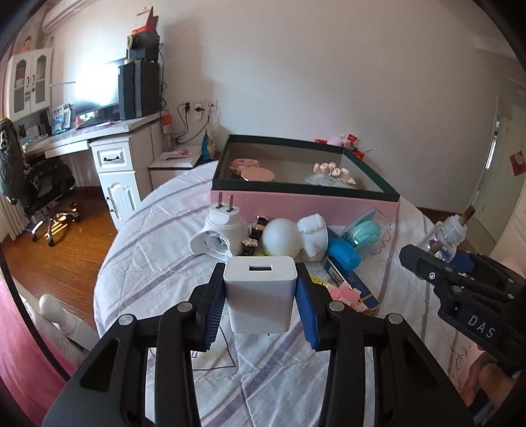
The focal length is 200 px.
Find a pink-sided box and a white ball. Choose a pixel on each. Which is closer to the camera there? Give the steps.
Pink-sided box: at (287, 197), depth ≈ 24.9 cm
White ball: at (282, 237), depth ≈ 19.6 cm
Comparison: 19.6 < 24.9
Answer: white ball
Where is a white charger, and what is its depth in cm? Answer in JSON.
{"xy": [260, 285], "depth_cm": 10.1}
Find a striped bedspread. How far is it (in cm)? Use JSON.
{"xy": [251, 380], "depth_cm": 11.0}
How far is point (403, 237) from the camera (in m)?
0.262
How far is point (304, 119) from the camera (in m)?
1.312
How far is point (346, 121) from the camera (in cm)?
131.0
